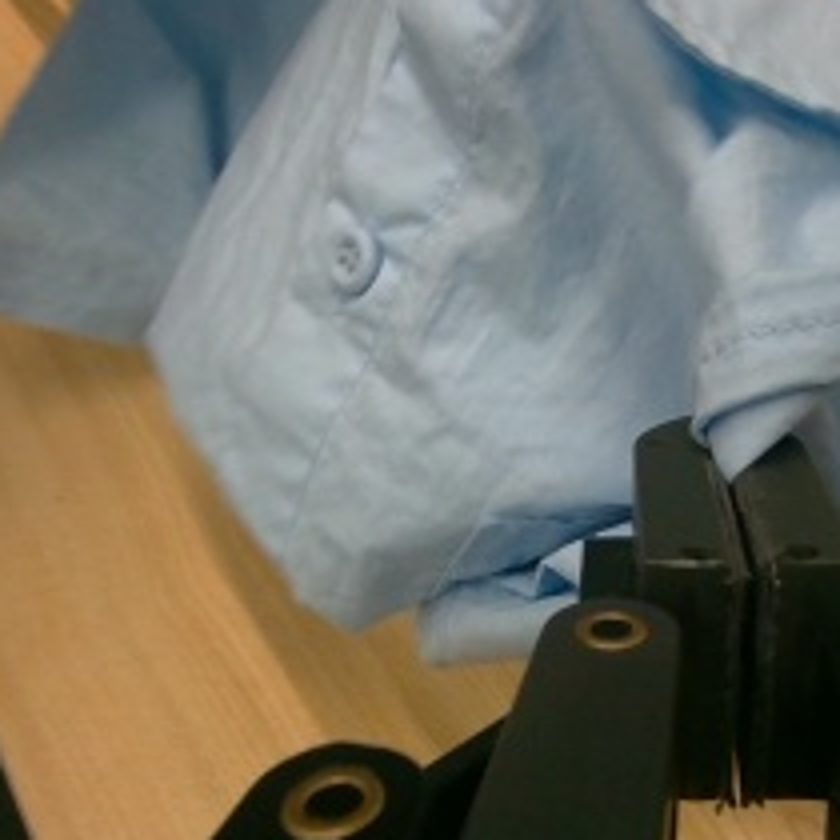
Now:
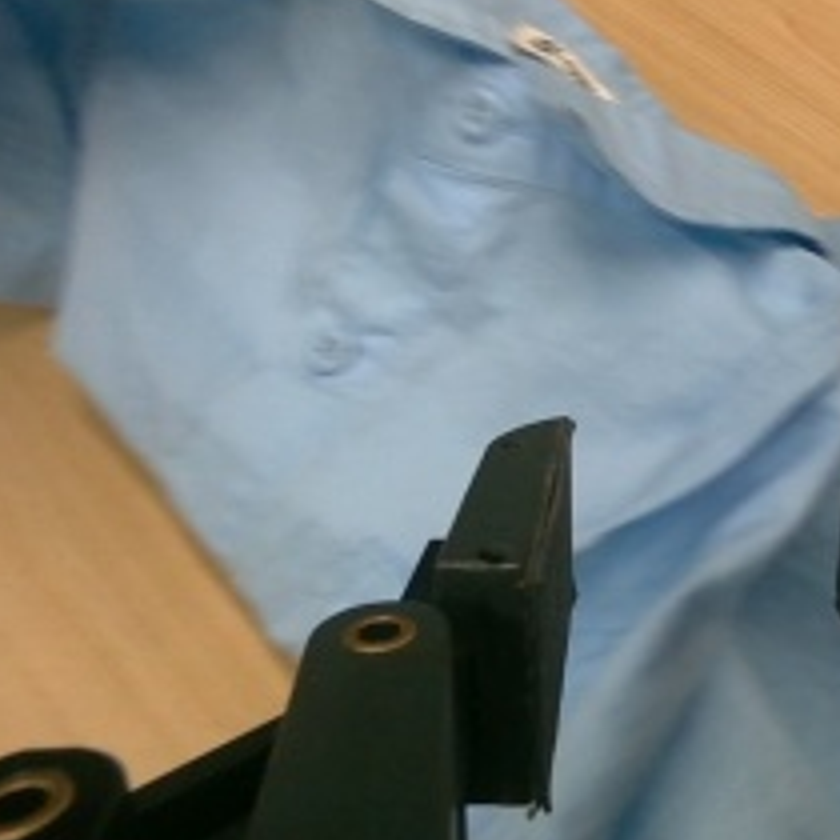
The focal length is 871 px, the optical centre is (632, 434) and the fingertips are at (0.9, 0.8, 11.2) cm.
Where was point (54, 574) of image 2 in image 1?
[196, 596]
